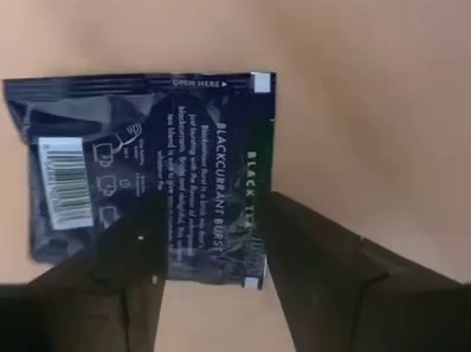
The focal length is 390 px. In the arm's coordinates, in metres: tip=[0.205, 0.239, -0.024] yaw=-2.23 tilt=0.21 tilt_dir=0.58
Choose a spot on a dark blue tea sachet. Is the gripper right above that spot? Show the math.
Dark blue tea sachet: at (148, 182)
Going straight down, the gripper lands at: (223, 206)
Gap right in the image ≈ -0.018 m
Gap up in the image ≈ 0.012 m
Image right, in the arm's axes = (cos(yaw), sin(yaw)) = (cos(-2.23), sin(-2.23)) = (-0.612, -0.790)
Image up, in the arm's axes = (-sin(yaw), cos(yaw)) = (0.790, -0.612)
Move = gap right × image right + gap up × image up = -0.018 × (-0.612, -0.790) + 0.012 × (0.790, -0.612) = (0.020, 0.007) m
Goal = tip + move = (0.205, 0.239) + (0.020, 0.007) = (0.225, 0.246) m
Length of the move = √(0.020² + 0.007²) = 0.021 m
Lined up (within 0.02 m)? 0.021 ≥ 0.02, so no
